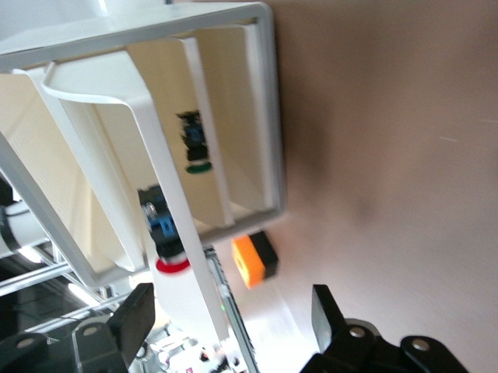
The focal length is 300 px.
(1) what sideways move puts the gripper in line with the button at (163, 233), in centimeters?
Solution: left: 7.7 cm
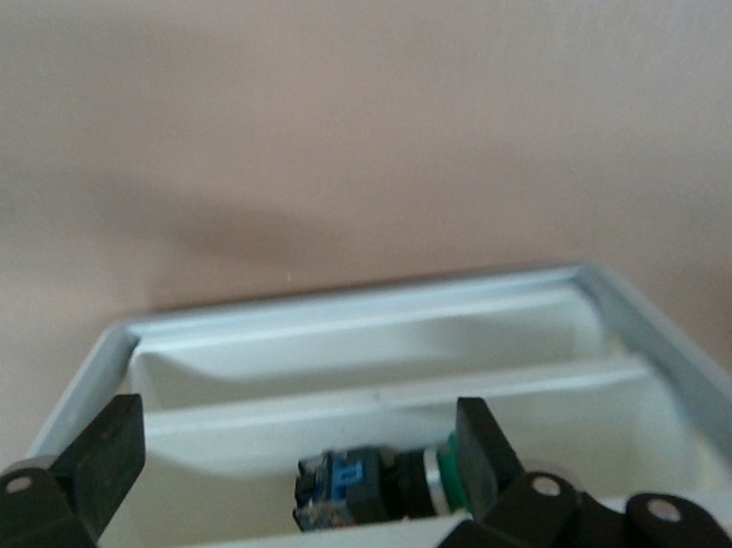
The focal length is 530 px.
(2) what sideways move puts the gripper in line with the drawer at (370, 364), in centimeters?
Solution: right: 3.1 cm
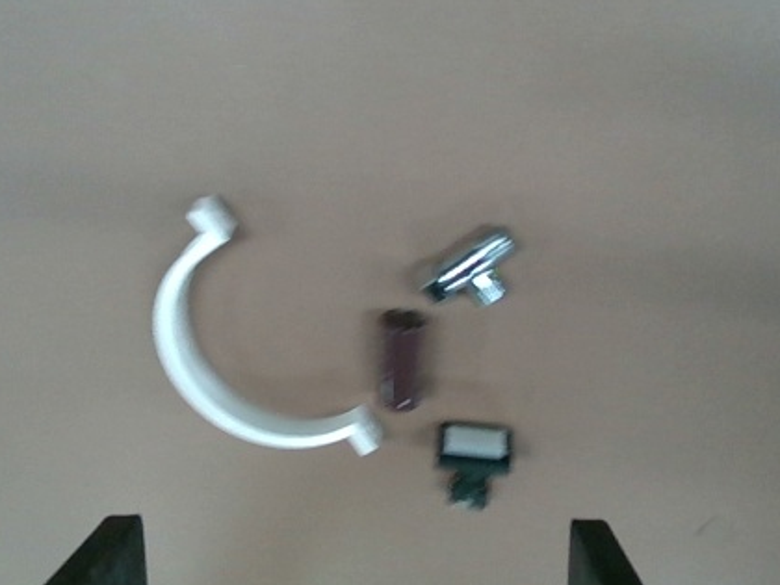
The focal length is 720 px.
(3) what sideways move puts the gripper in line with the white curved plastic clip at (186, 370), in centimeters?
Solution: left: 13.4 cm
